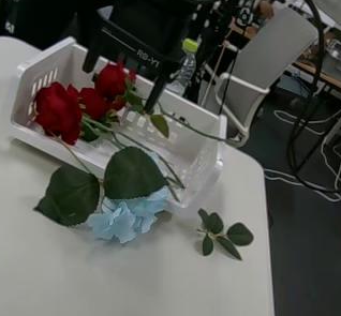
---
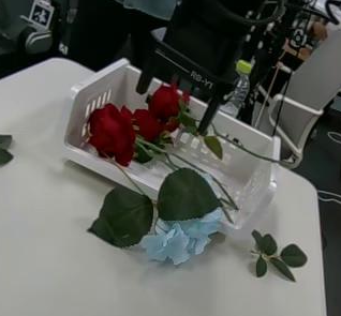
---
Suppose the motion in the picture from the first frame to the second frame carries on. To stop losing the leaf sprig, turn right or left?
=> Right
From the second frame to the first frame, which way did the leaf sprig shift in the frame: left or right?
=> Left
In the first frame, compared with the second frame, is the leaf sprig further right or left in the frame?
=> Left
